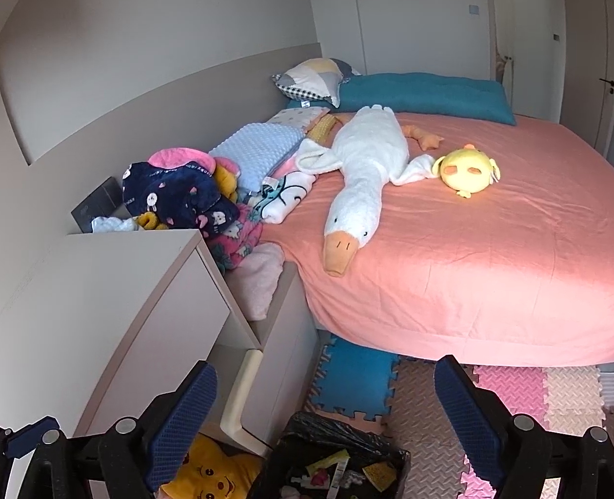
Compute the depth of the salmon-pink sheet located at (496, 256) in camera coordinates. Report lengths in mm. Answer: Depth: 651 mm.
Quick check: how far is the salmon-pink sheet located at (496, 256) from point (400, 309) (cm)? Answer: My estimate is 30 cm.
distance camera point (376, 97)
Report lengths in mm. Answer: Somewhere near 1553 mm.
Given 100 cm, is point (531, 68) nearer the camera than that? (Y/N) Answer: N
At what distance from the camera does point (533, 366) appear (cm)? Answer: The depth is 75 cm.
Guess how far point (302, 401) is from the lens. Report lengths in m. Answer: Depth: 0.89 m.
